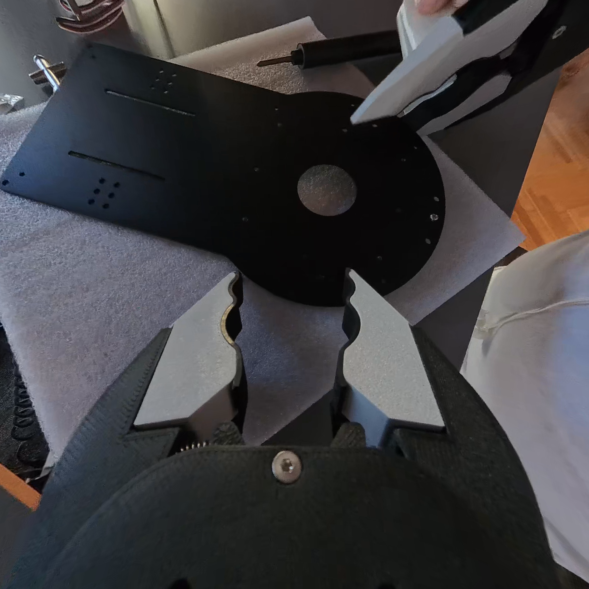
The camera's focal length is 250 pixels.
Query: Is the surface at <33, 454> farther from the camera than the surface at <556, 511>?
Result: yes
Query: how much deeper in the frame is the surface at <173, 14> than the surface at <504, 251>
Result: Behind the surface at <504, 251>, at a greater camera distance, sits the surface at <173, 14>, by 5.6 centimetres.
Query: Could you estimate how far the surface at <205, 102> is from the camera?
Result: The scene depth at the surface at <205, 102> is 19.3 centimetres.
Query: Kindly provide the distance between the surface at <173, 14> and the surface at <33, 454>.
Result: Taking depth into account, the surface at <173, 14> and the surface at <33, 454> are 107.7 centimetres apart.
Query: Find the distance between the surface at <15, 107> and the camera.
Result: The surface at <15, 107> lies at roughly 18.5 centimetres from the camera.
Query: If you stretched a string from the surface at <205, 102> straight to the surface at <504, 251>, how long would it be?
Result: The estimated distance from the surface at <504, 251> to the surface at <205, 102> is 25.1 centimetres.
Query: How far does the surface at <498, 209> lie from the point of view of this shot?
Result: In camera coordinates, the surface at <498, 209> has a depth of 18.9 centimetres.
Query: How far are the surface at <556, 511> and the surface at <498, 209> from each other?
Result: The vector from the surface at <556, 511> to the surface at <498, 209> has a length of 21.7 centimetres.
